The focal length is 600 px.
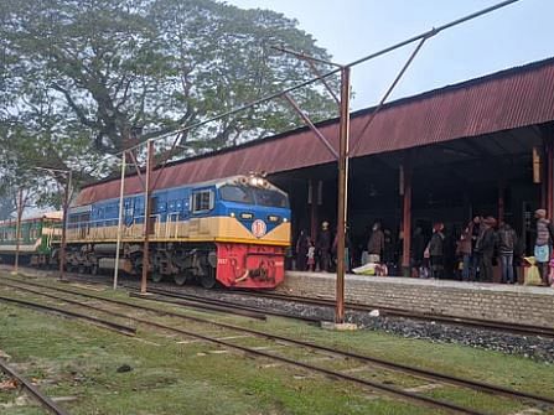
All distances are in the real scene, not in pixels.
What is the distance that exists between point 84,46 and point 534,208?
28683 millimetres

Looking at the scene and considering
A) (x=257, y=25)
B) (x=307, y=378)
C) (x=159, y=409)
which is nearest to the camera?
(x=159, y=409)

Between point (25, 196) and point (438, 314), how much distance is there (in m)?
31.0

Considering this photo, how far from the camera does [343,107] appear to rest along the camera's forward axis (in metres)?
11.4

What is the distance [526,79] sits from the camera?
1309cm

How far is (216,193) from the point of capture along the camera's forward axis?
1719cm

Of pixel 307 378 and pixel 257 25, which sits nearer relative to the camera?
pixel 307 378

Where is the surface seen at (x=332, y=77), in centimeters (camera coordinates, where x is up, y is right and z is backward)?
(930, 398, -4328)

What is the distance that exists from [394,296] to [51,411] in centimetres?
1103

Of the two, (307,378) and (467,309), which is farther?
(467,309)

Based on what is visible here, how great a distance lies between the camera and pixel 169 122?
37.5 meters

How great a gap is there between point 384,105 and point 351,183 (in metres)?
7.09

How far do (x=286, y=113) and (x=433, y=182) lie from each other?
1738 cm

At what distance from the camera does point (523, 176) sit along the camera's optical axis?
18870 mm

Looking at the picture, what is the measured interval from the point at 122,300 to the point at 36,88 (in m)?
25.5

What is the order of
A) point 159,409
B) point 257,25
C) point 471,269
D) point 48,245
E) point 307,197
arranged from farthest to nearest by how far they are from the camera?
point 257,25
point 48,245
point 307,197
point 471,269
point 159,409

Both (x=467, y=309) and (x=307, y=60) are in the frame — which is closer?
(x=307, y=60)

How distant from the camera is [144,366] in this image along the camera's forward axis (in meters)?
7.27

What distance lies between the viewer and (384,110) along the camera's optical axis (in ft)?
53.7

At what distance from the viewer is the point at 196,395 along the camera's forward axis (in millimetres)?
5876

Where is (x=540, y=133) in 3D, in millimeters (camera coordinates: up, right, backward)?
(1752, 6214, -14424)

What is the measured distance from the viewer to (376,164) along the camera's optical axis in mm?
19805

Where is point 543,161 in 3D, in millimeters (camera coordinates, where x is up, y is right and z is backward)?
(1064, 6179, -14212)
